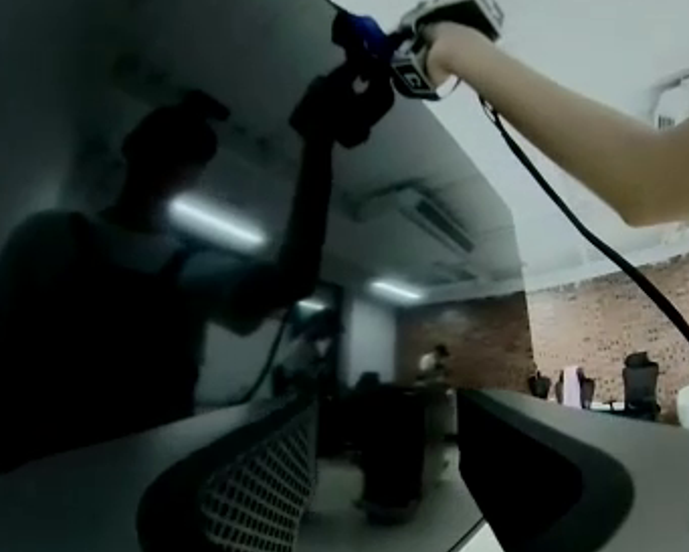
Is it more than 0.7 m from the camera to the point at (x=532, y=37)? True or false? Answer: True
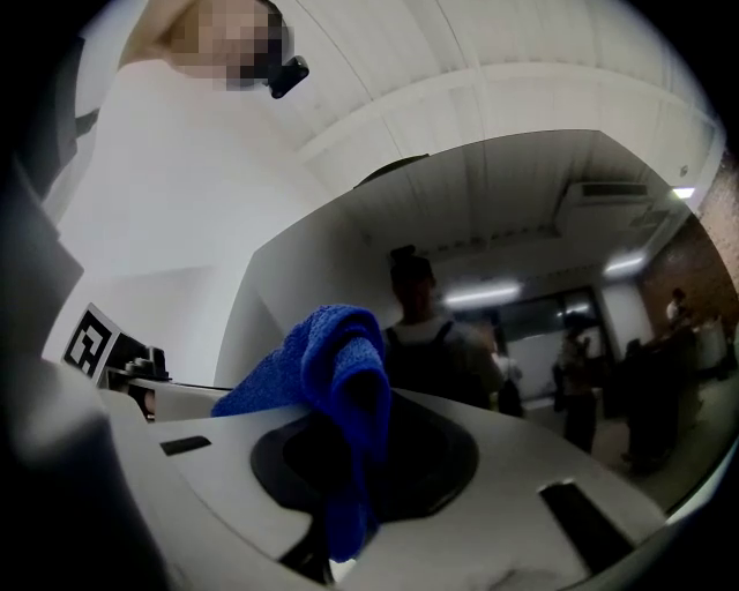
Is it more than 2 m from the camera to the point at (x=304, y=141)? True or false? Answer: False
